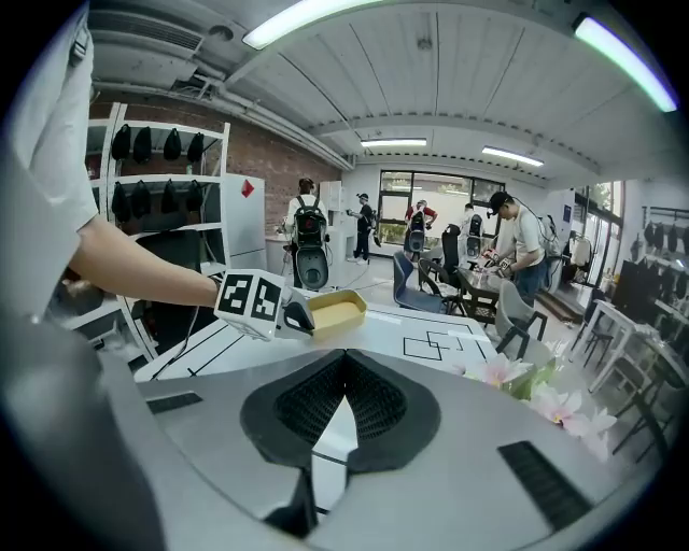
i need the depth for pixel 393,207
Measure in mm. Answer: 4456 mm
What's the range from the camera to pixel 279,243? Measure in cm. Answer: 220.3 cm
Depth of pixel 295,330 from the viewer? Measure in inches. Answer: 11.4 in
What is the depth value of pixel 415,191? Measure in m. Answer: 4.127 m
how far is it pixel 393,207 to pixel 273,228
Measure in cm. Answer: 336.7 cm
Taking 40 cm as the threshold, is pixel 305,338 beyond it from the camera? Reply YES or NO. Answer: NO
